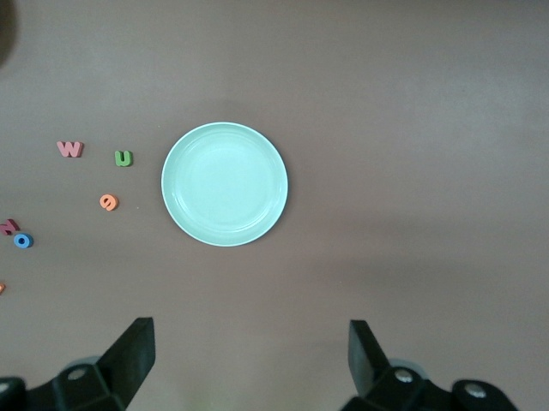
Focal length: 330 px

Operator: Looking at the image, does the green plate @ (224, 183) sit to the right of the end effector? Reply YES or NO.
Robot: NO
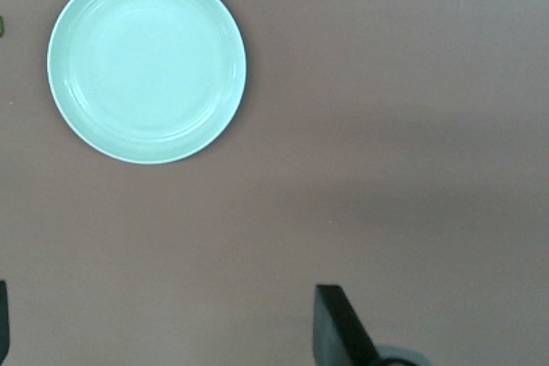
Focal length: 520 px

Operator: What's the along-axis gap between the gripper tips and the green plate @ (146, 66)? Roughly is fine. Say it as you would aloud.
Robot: thirty-nine centimetres
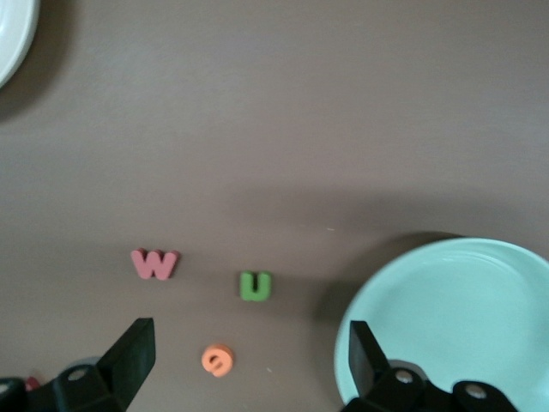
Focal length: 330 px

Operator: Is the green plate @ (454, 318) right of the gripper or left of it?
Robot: right
